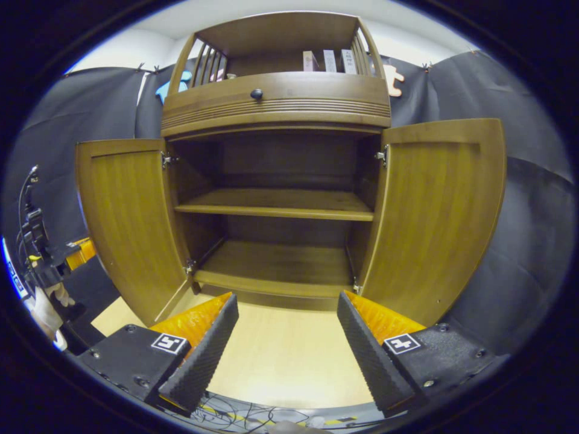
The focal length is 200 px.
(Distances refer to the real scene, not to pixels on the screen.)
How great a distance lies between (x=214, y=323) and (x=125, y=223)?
1.261ft

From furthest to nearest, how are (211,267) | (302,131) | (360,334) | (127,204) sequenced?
(211,267) > (302,131) > (127,204) > (360,334)

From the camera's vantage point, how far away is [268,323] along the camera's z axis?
0.517m

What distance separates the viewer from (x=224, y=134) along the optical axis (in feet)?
1.423

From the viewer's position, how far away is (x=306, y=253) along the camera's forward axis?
2.527 ft

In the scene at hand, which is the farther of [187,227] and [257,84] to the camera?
[187,227]

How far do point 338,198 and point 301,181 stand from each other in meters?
0.206

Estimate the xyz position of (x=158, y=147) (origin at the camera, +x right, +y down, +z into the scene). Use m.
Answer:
(-0.334, -0.206, 0.386)

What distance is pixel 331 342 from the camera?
45.3 centimetres

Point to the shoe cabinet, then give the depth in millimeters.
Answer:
(277, 105), 360 millimeters

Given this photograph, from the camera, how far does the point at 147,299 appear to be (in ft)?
1.171

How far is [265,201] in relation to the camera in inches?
21.29

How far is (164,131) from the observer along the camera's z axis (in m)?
0.390

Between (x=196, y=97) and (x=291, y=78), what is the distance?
0.238 metres

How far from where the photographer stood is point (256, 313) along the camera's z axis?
55.9 cm

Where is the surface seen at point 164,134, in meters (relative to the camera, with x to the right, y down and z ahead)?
(-0.330, -0.251, 0.393)

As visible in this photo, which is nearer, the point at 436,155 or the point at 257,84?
the point at 436,155

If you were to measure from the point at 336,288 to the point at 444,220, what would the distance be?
1.437 feet
